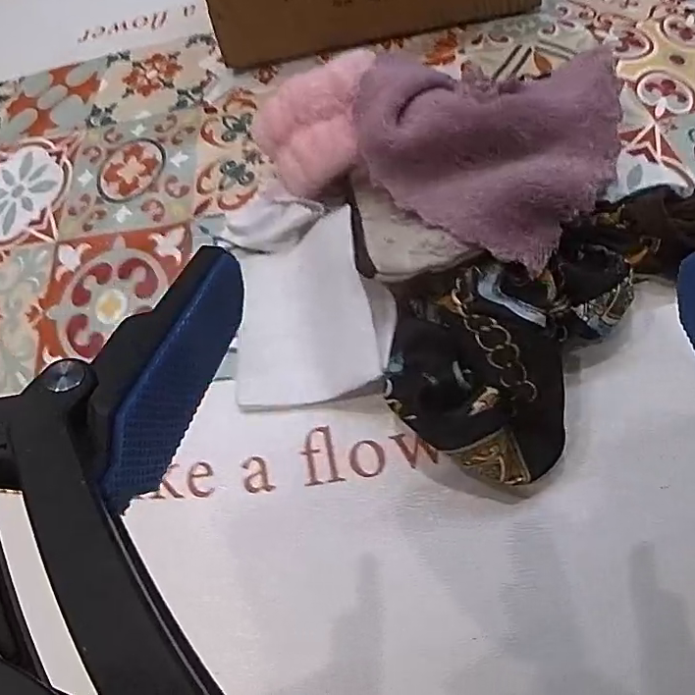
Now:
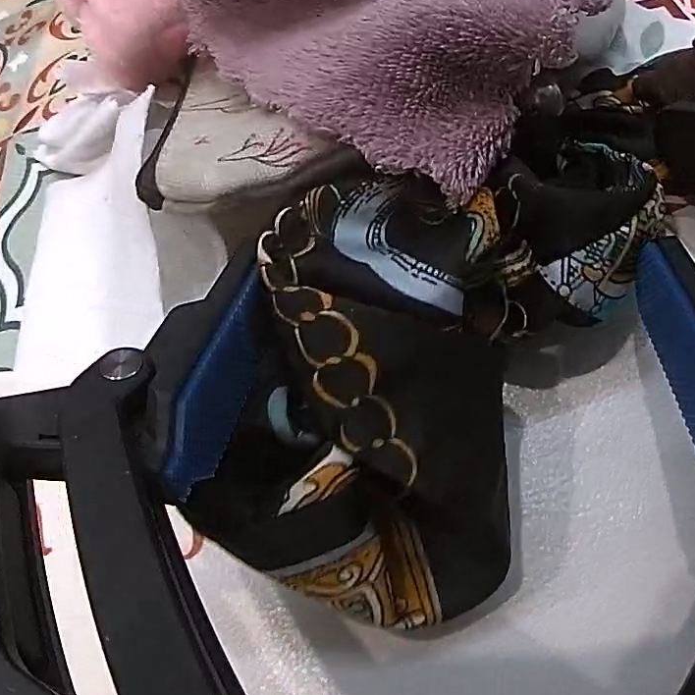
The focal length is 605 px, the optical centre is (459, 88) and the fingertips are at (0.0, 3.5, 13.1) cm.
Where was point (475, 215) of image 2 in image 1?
[547, 282]
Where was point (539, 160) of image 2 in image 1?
[569, 253]
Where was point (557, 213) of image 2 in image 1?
[581, 281]
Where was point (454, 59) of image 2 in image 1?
[535, 206]
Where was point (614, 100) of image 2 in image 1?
[610, 220]
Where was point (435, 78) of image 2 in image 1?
[524, 215]
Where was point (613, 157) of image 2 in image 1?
[608, 253]
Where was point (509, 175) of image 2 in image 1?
[558, 262]
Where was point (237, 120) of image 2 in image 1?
[410, 229]
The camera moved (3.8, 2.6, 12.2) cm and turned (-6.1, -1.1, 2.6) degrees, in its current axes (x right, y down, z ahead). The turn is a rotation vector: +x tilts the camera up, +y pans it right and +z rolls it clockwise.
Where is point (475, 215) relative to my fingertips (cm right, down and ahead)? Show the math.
Match in image 1: (547, 282)
Lens distortion: too large to triangulate
Depth: about 11.1 cm
Right of the camera = (x - centre x) * depth / focal length = (475 - 459) * 11.1 / 605 = 0.3 cm
Down from the camera = (y - centre y) * depth / focal length = (215 - 88) * 11.1 / 605 = 2.3 cm
From the fingertips = (right, down, depth) - fingertips = (0.3, 2.3, 11.1) - (0.0, 3.5, 13.1) = (0.3, -1.2, -2.0) cm
Is that point where the fingertips would close? maybe
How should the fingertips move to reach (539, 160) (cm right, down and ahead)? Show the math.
Match in image 1: (569, 253)
Lens distortion: too large to triangulate
Depth: about 13.7 cm
Right of the camera = (x - centre x) * depth / focal length = (539 - 459) * 13.7 / 605 = 1.8 cm
Down from the camera = (y - centre y) * depth / focal length = (160 - 88) * 13.7 / 605 = 1.6 cm
From the fingertips = (right, down, depth) - fingertips = (1.8, 1.6, 13.7) - (0.0, 3.5, 13.1) = (1.8, -1.9, 0.6) cm
Is that point where the fingertips would close? maybe
